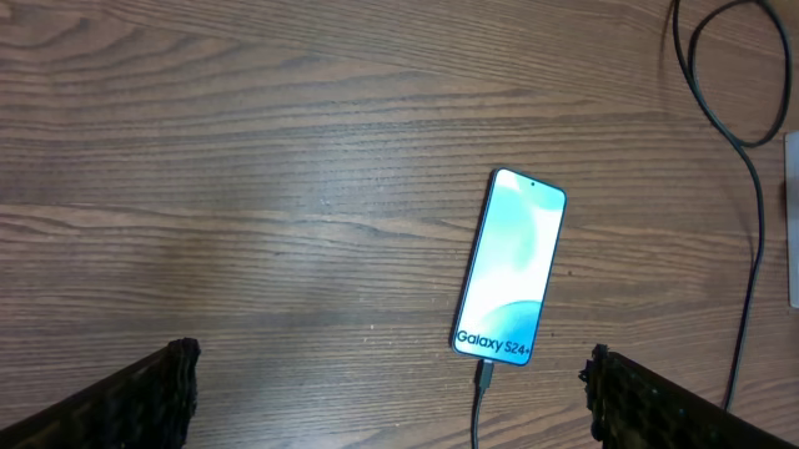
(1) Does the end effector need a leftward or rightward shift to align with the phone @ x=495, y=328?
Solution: right
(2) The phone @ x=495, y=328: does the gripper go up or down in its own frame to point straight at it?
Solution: down
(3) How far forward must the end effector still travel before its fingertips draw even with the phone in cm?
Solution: 19.1
